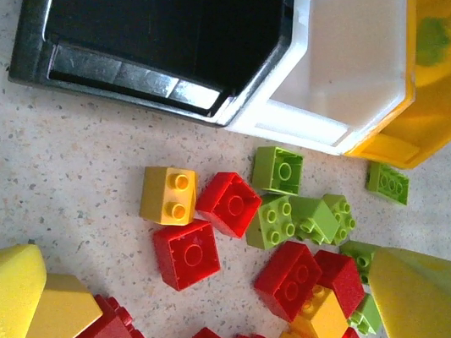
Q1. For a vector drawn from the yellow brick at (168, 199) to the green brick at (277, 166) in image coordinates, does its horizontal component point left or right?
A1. right

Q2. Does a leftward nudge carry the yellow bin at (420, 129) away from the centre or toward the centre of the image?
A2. toward the centre

